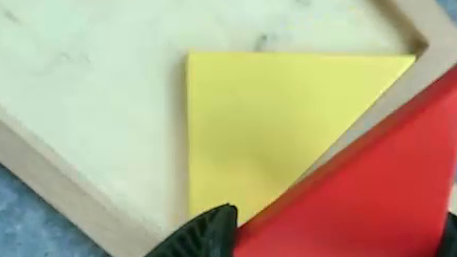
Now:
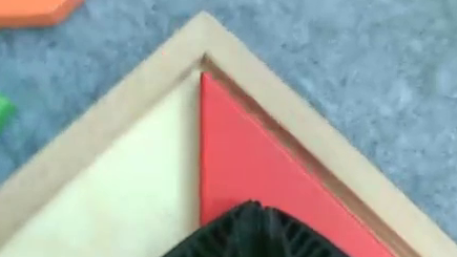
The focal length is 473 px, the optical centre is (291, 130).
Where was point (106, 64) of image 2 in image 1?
out of view
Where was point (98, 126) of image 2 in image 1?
out of view
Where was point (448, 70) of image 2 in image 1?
out of view
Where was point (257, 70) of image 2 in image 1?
out of view
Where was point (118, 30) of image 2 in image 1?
out of view
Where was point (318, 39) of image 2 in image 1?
out of view
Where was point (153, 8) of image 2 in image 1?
out of view
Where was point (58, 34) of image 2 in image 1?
out of view
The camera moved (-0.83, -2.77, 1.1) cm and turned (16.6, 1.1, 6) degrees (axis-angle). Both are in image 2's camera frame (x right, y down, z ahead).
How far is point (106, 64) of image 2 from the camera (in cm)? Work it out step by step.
Match in image 1: out of view, so can't triangulate
Depth ≈ 13.1 cm
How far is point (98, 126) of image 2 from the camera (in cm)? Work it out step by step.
Match in image 1: out of view, so can't triangulate
Depth ≈ 12.1 cm
